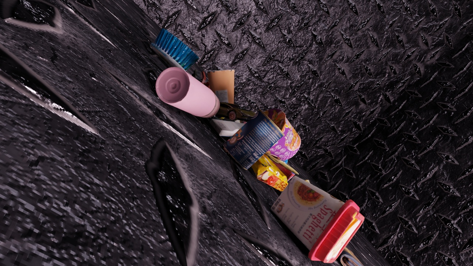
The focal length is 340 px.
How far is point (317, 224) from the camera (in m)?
0.532
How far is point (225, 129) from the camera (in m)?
0.829
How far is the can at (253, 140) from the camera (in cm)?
71.2
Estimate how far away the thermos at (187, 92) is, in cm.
67.3
